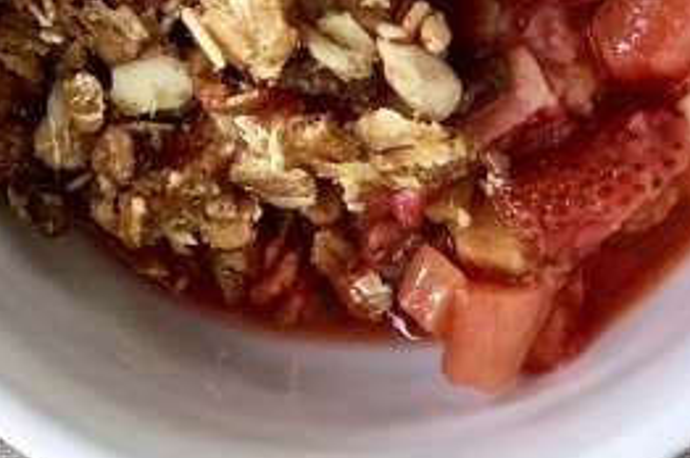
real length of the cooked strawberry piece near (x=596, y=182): 0.022 m
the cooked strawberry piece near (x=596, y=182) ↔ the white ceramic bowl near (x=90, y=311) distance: 0.060 m
